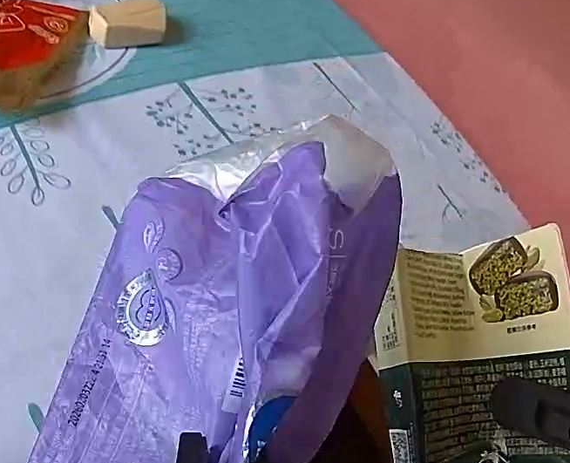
If I'm looking through this camera, how far away is pixel (x=3, y=148)? Give it in centimetres. Tell me briefly.
Pixel (x=3, y=148) lies at roughly 30.7cm from the camera.

Which is farther away in this picture, pixel (x=534, y=146) or pixel (x=399, y=398)? Tell me briefly.
In this photo, of pixel (x=534, y=146) and pixel (x=399, y=398), the more distant one is pixel (x=534, y=146).

Is pixel (x=193, y=374) or pixel (x=471, y=222) the nearer one? Tell me briefly.
Pixel (x=193, y=374) and pixel (x=471, y=222) differ in depth, and the closer of them is pixel (x=193, y=374).

Pixel (x=196, y=145) closer than 20cm to the lens?
no

Estimate how far from the lens pixel (x=419, y=243) is. Give it in centimetres. Tell me briefly.
The camera is separated from pixel (x=419, y=243) by 37.3cm.

Quick check: how far is pixel (x=399, y=398) from pixel (x=419, y=243)? Give it in centimetres. Tell me briefly.
Pixel (x=399, y=398) and pixel (x=419, y=243) are 20.9cm apart.

Can you measure pixel (x=3, y=148) to pixel (x=196, y=145)? Give it in centimetres. Tell me briefly.
The estimated distance from pixel (x=196, y=145) to pixel (x=3, y=148) is 12.8cm.

